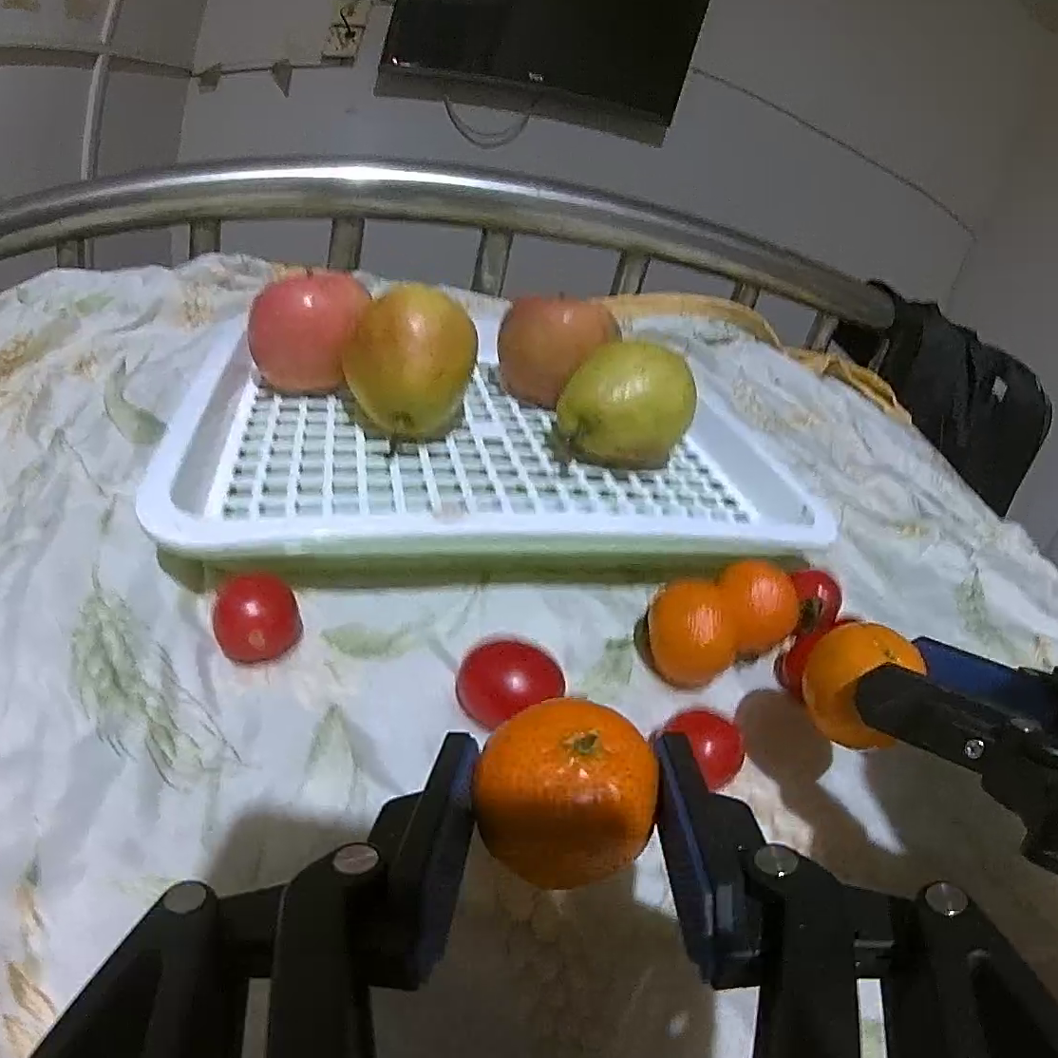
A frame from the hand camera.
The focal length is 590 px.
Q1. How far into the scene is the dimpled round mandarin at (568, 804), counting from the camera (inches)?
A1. approx. 3.9 in

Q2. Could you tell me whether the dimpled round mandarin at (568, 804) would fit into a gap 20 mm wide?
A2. no

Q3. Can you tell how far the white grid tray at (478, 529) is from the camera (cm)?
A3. approx. 19.7 cm

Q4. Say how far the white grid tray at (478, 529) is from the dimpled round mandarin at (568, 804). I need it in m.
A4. approx. 0.119 m

